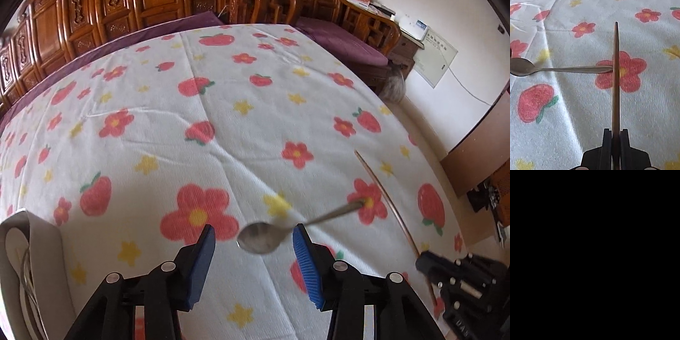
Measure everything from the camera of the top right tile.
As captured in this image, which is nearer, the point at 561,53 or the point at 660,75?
the point at 660,75

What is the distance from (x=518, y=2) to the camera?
402mm

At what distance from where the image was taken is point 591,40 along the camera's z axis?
0.24 metres

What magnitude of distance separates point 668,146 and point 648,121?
0.03 metres

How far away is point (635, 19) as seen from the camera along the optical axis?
0.816ft

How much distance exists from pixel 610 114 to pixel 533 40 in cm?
17.9

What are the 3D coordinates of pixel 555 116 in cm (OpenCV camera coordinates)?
(-4.0, 3.2, 18.3)

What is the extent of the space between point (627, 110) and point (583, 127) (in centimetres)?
4.4

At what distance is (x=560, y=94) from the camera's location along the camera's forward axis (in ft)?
0.65

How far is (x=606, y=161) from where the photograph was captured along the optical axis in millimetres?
88

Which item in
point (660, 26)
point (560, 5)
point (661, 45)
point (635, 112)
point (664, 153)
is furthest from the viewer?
point (560, 5)

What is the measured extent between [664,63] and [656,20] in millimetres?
83

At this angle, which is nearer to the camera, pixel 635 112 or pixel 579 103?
pixel 635 112

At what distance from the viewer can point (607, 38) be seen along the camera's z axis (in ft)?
0.77

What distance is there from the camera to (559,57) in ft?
0.77

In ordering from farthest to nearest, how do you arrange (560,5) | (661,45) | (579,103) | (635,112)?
(560,5) > (661,45) > (579,103) > (635,112)

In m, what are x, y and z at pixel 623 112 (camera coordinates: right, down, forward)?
(0.026, 0.026, 0.169)

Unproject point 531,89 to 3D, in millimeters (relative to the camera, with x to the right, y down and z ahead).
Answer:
(-76, 5, 214)

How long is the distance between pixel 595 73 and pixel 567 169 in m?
0.10

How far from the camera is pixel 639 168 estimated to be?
0.268 ft

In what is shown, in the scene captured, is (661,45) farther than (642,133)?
Yes

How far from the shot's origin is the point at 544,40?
0.27m

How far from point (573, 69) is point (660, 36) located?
0.372 feet
